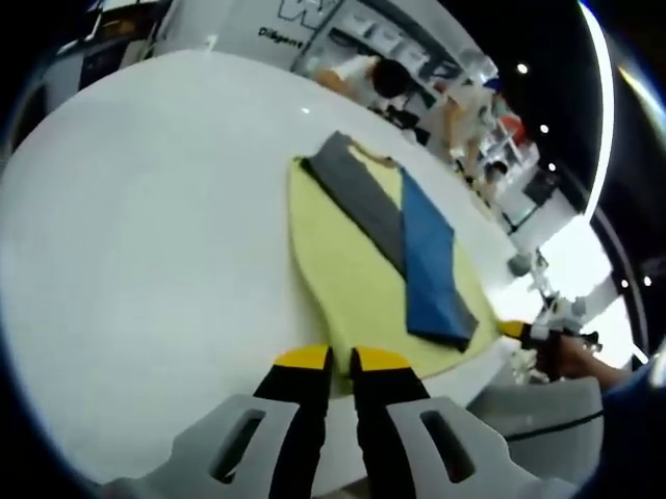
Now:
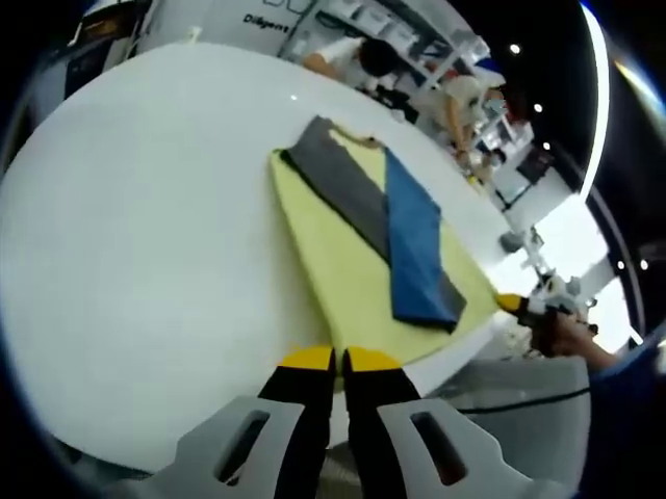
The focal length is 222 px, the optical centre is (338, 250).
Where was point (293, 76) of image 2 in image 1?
[309, 91]
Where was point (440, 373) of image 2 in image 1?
[456, 396]
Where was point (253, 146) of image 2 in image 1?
[271, 154]
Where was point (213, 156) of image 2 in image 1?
[230, 160]
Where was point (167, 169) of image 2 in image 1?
[180, 168]
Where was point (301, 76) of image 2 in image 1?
[316, 92]
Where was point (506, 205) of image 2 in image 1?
[512, 227]
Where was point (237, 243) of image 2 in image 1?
[253, 252]
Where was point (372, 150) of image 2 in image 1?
[389, 169]
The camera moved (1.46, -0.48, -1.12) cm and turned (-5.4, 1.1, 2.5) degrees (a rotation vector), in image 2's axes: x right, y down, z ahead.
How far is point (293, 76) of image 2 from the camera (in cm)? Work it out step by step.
In image 1: (309, 91)
Lens distortion: too large to triangulate
Estimated depth ≈ 56.7 cm
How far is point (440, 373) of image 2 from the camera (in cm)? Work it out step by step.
In image 1: (456, 396)
Lens distortion: too large to triangulate
Estimated depth ≈ 20.1 cm
